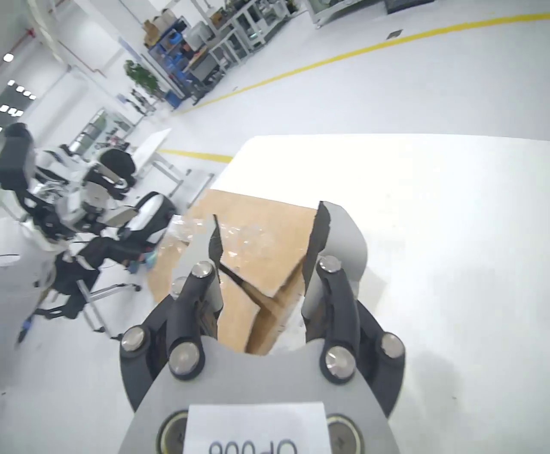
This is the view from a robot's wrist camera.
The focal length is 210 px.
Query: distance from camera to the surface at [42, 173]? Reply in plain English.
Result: The surface at [42, 173] has a depth from the camera of 1.53 meters.
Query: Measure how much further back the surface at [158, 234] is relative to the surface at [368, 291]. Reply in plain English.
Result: From the camera, the surface at [158, 234] is more distant than the surface at [368, 291] by 1.91 meters.
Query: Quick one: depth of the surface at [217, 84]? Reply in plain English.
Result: The image puts the surface at [217, 84] at a depth of 4.67 meters.
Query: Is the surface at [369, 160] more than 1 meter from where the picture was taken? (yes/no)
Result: no
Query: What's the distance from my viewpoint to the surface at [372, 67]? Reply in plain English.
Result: Along the camera's viewing axis, the surface at [372, 67] is 1.64 meters out.
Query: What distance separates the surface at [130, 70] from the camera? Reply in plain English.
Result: Seen from the camera, the surface at [130, 70] lies at a depth of 4.87 meters.
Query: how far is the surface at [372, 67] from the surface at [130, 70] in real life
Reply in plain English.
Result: The surface at [130, 70] and the surface at [372, 67] are 5.88 meters apart.
